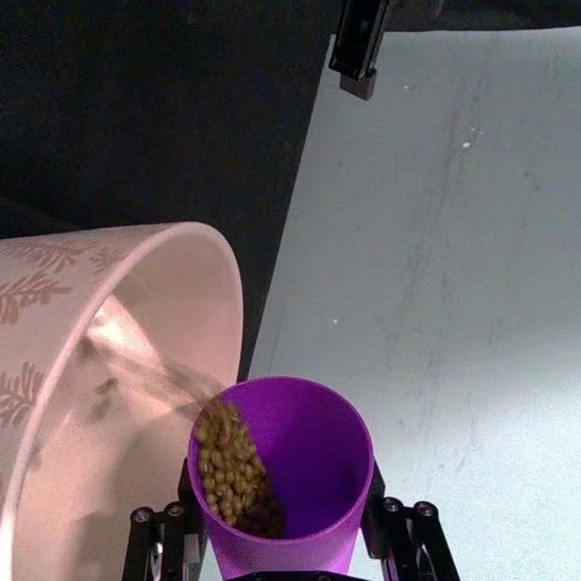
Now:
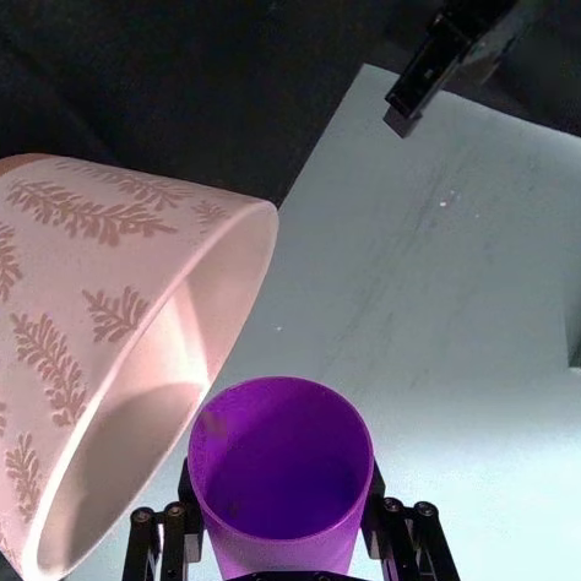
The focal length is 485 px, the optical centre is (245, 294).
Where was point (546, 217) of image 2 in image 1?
out of view
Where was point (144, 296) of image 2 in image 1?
[39, 367]
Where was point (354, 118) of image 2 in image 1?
hidden
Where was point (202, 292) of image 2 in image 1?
[186, 324]
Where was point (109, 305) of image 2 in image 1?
[11, 386]
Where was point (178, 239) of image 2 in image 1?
[70, 298]
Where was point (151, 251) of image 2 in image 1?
[45, 319]
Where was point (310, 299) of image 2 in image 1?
[357, 284]
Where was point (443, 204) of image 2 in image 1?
[466, 145]
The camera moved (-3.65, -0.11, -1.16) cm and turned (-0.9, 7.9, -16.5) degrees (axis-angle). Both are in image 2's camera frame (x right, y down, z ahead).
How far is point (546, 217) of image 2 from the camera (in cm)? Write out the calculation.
In image 1: out of view, so can't triangulate
Estimated depth ~ 79.6 cm
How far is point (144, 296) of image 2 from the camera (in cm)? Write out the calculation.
In image 1: (39, 367)
Lens distortion: small
Corrected for the turn = (39, 367) rotated by (0.9, -7.9, 16.5) degrees = (-57, 288)
Parallax in x = -57 - 144 = -201 px
Pixels from centre = -57 - 245 = -302 px
Depth = (focal length * move right - pixels from centre * move ahead) / parallax = (485 * (-3.65) - (-302) * (-1.16)) / (-201) = (-1770.25 - 350.32) / (-201) = -2120.57 / (-201) = 10.6 cm
